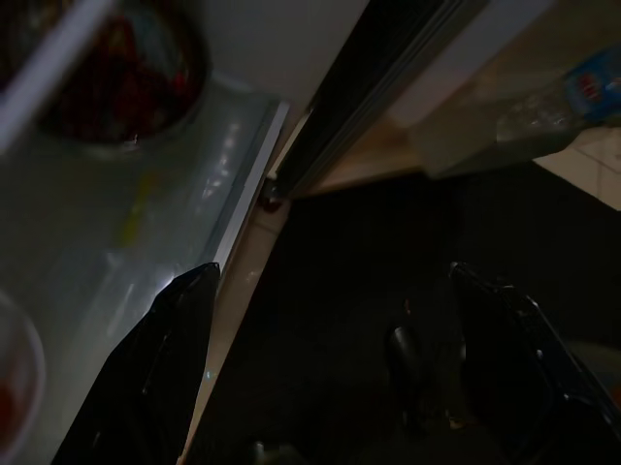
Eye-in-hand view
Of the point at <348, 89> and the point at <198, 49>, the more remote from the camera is the point at <348, 89>.
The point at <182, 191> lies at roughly 38.2 cm from the camera.
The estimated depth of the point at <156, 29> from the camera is 34.4 cm.
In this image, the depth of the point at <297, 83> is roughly 39.7 cm.
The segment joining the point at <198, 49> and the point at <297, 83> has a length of 10.4 cm.
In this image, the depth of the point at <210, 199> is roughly 39.0 cm.
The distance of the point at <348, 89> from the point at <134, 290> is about 28.2 cm.
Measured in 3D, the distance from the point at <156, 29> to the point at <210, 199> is 15.6 cm.
